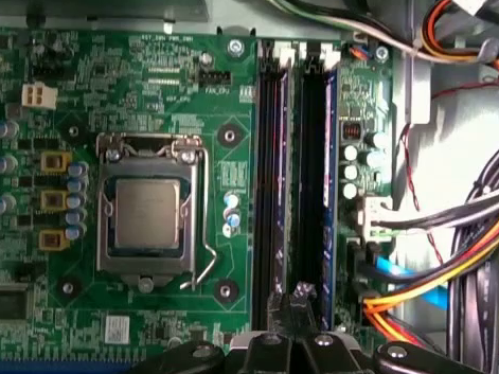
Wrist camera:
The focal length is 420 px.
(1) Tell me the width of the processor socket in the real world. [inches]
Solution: 1.2 in
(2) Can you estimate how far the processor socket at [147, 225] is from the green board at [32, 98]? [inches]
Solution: 3.1 in
